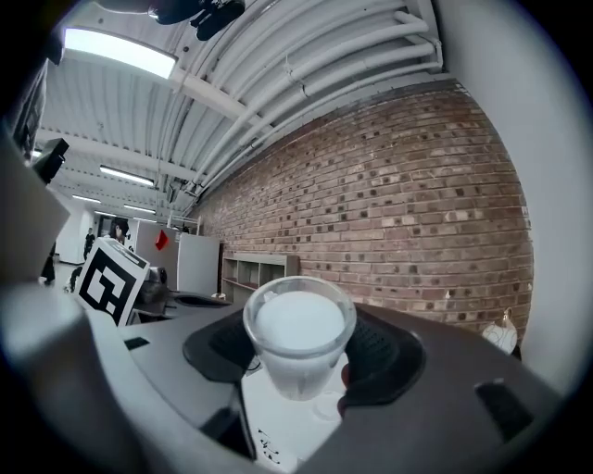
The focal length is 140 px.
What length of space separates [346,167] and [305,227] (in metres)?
0.484

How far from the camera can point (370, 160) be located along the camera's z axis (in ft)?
2.404

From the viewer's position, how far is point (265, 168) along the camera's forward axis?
137.5 centimetres

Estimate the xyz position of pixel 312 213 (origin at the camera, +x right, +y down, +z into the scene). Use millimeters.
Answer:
(85, -154, 937)

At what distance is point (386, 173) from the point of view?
2.194 feet

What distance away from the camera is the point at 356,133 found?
803 millimetres

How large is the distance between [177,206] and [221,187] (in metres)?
2.573

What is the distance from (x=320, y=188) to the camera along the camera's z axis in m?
0.927

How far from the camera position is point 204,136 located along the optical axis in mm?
1510

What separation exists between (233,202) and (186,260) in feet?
3.007

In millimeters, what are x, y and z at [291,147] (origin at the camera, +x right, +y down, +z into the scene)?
(-81, -824, 1180)

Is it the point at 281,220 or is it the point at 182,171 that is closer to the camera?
the point at 281,220

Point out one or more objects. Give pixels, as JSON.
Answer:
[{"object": "cup", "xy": [298, 332]}]

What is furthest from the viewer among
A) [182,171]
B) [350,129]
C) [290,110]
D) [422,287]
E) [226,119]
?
[182,171]

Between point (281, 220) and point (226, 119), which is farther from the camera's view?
point (226, 119)

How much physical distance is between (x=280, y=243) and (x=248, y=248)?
44.8 centimetres

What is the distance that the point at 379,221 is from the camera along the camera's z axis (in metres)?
0.674

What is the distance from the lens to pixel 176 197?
278.8 centimetres
